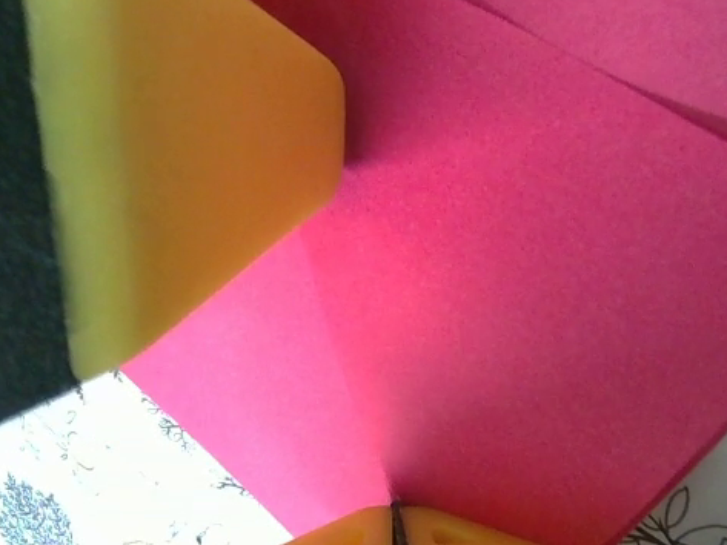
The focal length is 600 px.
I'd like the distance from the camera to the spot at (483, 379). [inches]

Approximately 2.9in.

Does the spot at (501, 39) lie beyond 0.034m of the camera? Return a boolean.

true

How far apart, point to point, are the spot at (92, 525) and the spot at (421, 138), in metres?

They're about 0.143m apart.

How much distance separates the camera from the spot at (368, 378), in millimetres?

Estimated at 84mm.

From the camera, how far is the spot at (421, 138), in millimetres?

70mm.

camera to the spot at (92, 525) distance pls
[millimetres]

Roughly 157mm.

